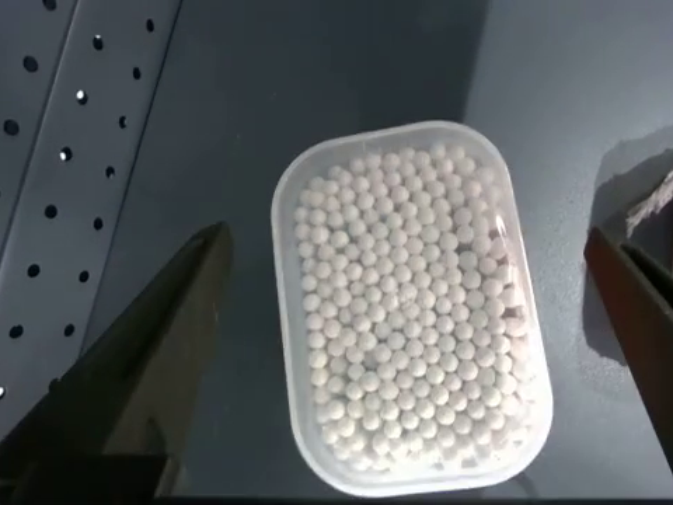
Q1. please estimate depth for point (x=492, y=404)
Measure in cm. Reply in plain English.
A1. That's 10.7 centimetres.

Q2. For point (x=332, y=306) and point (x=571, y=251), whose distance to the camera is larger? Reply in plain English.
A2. Point (x=571, y=251) lies farther out.

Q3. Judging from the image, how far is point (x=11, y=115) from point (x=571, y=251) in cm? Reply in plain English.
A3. I'd say 22.0 centimetres.

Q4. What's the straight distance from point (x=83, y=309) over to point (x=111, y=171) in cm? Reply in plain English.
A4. Close to 6.5 centimetres.

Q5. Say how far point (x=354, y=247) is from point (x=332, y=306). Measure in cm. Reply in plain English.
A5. Close to 1.6 centimetres.

